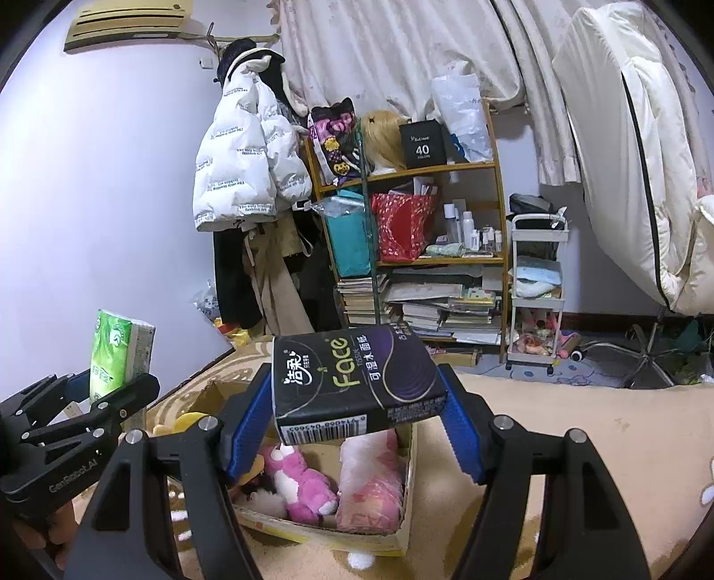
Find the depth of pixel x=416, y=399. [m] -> Its depth is about 0.090 m.
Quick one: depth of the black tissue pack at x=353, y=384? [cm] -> The black tissue pack at x=353, y=384 sits about 9.5 cm away.
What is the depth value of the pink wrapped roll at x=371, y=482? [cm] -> It's roughly 18.3 cm from the lens.
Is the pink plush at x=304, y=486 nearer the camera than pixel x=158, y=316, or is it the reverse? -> The pink plush at x=304, y=486 is closer.
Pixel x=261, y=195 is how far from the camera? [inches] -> That's 32.0 in.
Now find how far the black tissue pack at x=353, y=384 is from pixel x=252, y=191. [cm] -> It comes to 85.8 cm.
